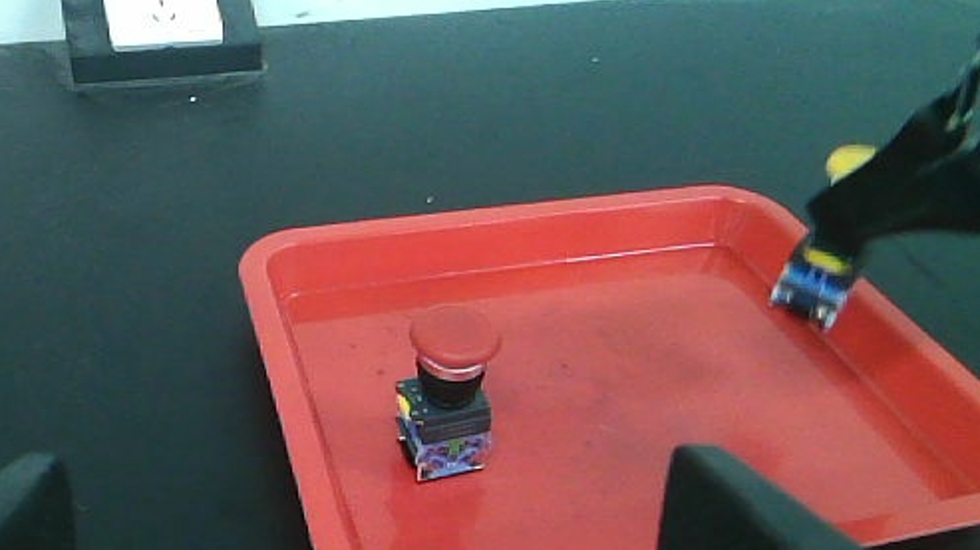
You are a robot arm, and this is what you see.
How far off is the tray at (645, 344) from whoever took this picture? Report lengths in cm. Digits only. 52.5
Relative to my fingertips, how far to the side is the tray at (645, 344)? Report lengths in cm. Digits only. Use signs: + is right. 15.0
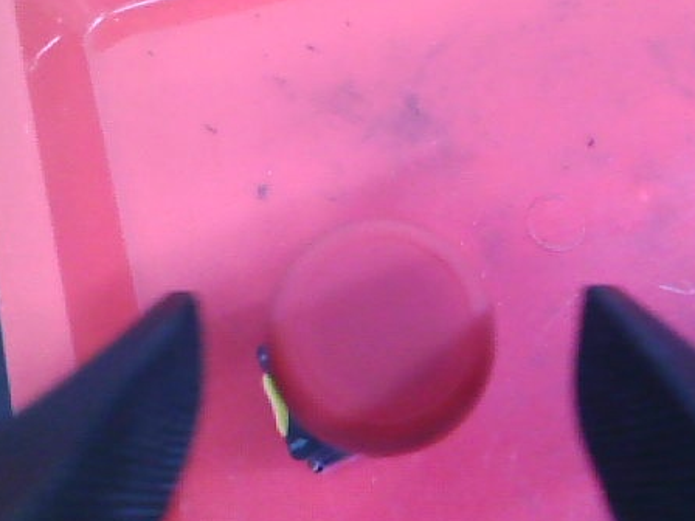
How far off is the tray at (582, 44) from whoever took this picture? Report lengths in cm. Digits only. 24.7
Relative to my fingertips, how far to the side is the tray at (582, 44)? Report lengths in cm. Digits only. Positive means right. 6.3
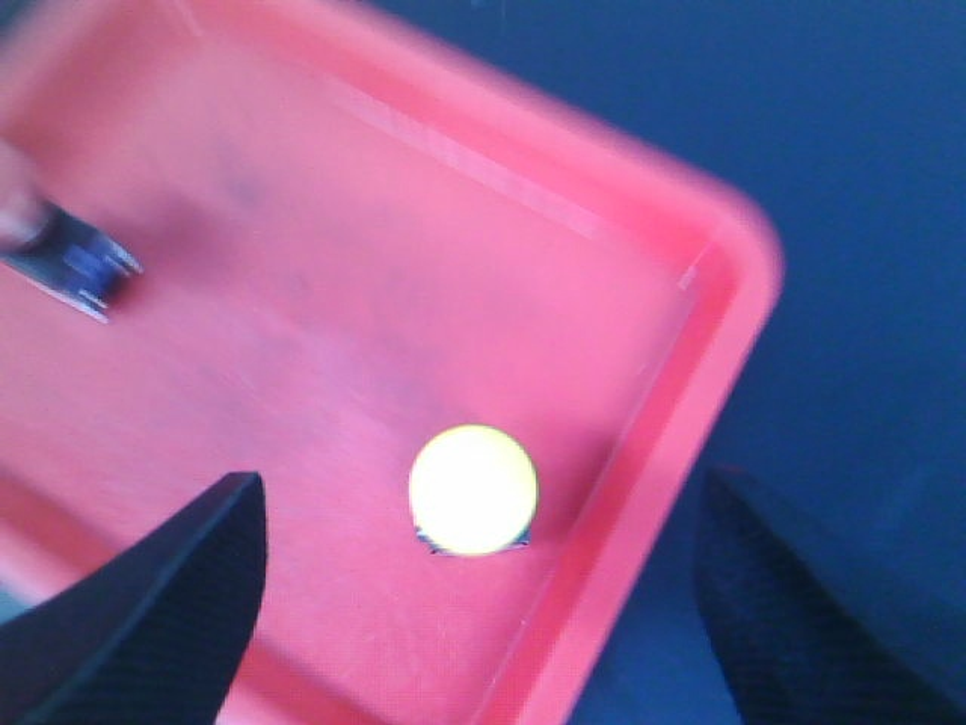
How far off is the tray at (394, 248) from whoever took this picture? Report lengths in cm. Digits only. 34.6
Relative to my fingertips, how far to the side is the tray at (394, 248)? Report lengths in cm. Digits only. Use signs: + is right. -3.7
